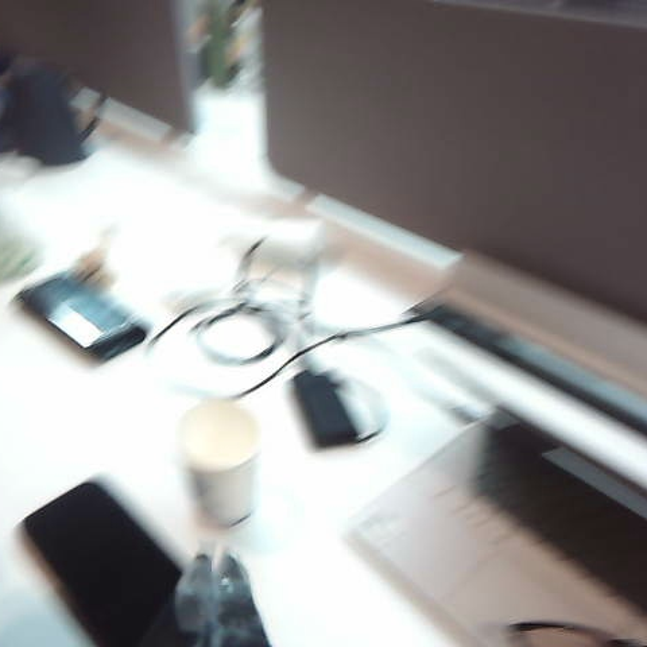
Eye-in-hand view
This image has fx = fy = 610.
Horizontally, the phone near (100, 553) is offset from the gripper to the left.
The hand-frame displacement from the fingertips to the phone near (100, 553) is 12.8 cm left, 32.4 cm down and 25.0 cm forward.
